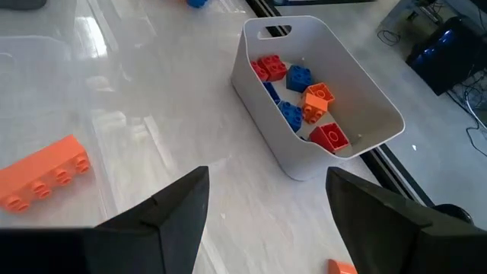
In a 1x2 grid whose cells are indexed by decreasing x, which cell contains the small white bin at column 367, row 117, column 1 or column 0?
Column 0
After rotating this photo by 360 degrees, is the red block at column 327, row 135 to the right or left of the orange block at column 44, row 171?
Right
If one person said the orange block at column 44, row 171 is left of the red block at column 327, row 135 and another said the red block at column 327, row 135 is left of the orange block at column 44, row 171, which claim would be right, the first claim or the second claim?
The first claim
